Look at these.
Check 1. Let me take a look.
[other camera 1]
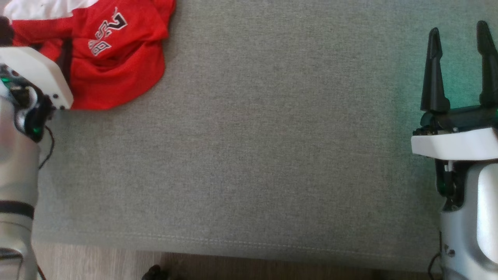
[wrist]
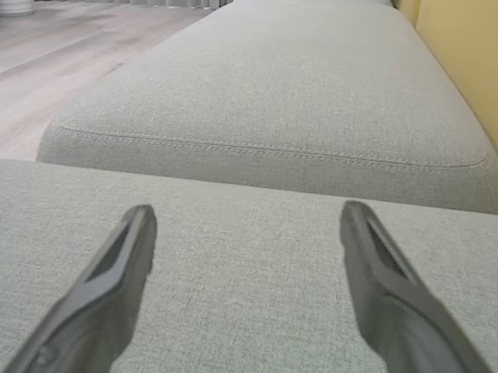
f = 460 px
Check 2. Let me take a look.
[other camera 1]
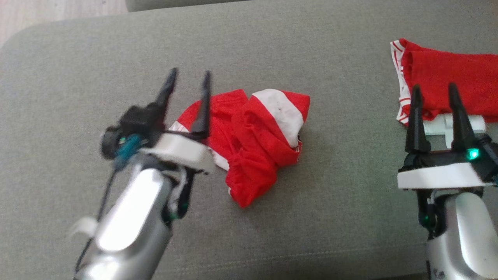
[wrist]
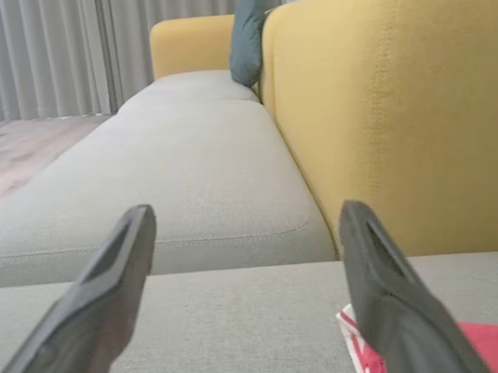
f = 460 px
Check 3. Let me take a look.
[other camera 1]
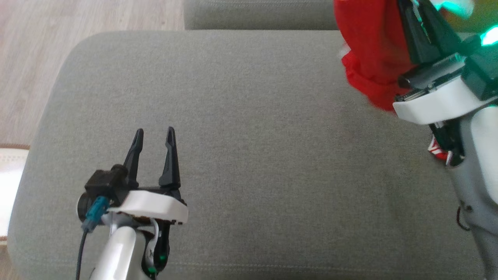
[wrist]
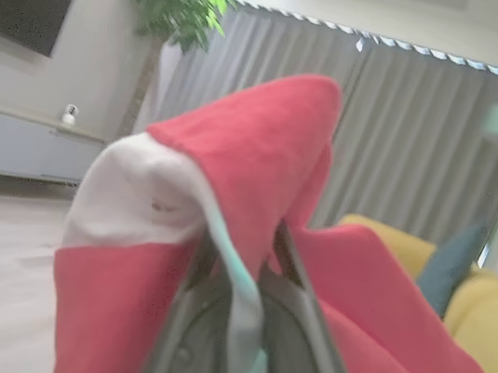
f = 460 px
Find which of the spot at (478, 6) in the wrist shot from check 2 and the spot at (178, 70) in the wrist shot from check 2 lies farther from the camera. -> spot at (178, 70) in the wrist shot from check 2
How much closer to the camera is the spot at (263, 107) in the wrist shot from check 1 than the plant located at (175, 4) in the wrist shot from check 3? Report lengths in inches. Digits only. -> 114.3
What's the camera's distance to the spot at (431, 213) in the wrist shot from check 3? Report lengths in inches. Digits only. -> 139.7
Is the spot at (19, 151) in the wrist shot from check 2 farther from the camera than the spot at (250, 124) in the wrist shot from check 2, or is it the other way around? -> spot at (19, 151) in the wrist shot from check 2
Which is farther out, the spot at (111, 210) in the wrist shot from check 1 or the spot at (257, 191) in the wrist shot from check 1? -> spot at (257, 191) in the wrist shot from check 1
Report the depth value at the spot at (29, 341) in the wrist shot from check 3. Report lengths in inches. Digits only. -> 53.0
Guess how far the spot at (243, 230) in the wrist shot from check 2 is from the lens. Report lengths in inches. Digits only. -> 25.1
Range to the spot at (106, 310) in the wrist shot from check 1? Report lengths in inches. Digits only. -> 3.2
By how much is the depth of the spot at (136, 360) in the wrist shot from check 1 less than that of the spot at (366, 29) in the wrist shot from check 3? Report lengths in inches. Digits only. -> 139.1
